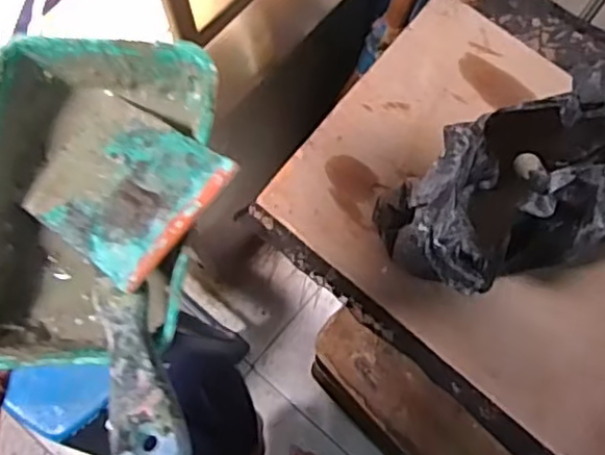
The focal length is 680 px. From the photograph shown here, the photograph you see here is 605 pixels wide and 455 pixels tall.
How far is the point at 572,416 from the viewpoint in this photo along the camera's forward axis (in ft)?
2.062

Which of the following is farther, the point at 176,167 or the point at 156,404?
the point at 176,167

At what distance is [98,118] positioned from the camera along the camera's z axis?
37.3 cm

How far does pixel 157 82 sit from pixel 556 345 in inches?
18.00

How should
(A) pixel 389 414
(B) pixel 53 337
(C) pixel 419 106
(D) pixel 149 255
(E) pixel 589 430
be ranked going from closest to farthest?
(D) pixel 149 255, (B) pixel 53 337, (E) pixel 589 430, (C) pixel 419 106, (A) pixel 389 414

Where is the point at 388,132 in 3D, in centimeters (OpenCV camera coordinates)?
(9.1, -10.0, 71.3)

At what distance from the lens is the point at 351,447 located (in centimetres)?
136.0

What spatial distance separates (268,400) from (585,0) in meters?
0.976

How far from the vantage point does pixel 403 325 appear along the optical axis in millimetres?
670

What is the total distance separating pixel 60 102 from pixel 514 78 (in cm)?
49.1

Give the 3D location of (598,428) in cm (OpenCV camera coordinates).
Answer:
(26.9, 18.3, 61.8)

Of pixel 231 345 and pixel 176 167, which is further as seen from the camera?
pixel 231 345

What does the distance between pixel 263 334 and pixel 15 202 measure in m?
1.106

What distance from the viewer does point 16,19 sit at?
2.499ft

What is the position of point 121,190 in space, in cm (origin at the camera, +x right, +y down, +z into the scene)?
(-9.2, -1.9, 34.2)

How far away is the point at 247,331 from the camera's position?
56.38 inches

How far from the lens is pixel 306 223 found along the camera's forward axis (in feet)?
2.269

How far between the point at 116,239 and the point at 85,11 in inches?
20.70

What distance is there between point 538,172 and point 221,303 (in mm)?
1034

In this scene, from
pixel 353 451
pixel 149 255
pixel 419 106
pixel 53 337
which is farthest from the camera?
pixel 353 451

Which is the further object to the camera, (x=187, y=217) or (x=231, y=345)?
(x=231, y=345)

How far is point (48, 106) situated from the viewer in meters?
0.380

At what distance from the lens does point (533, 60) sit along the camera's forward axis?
0.709m
